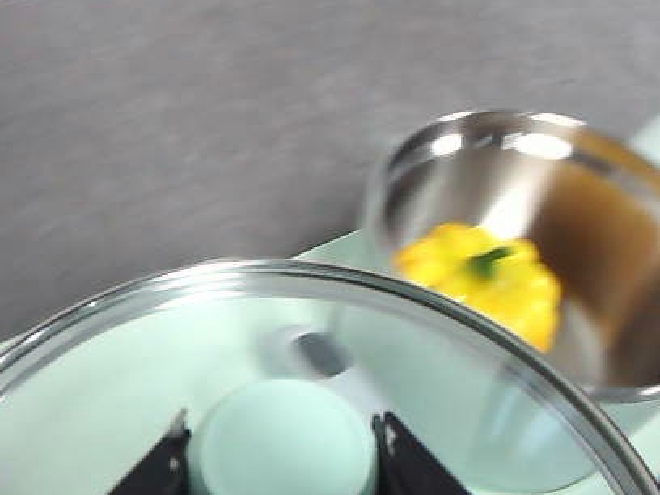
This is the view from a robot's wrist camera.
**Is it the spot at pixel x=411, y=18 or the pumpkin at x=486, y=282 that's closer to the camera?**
Between the spot at pixel x=411, y=18 and the pumpkin at x=486, y=282, the one that comes first in depth is the pumpkin at x=486, y=282.

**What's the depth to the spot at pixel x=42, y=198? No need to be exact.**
The spot at pixel x=42, y=198 has a depth from the camera of 18 in.

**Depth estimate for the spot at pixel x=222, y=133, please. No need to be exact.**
The distance between the lens and the spot at pixel x=222, y=133 is 21 in.

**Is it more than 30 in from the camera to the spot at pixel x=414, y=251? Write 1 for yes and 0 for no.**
0

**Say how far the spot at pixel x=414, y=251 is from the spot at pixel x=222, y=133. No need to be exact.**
The spot at pixel x=414, y=251 and the spot at pixel x=222, y=133 sit about 9 in from each other.

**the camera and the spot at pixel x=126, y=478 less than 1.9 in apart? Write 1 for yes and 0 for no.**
0

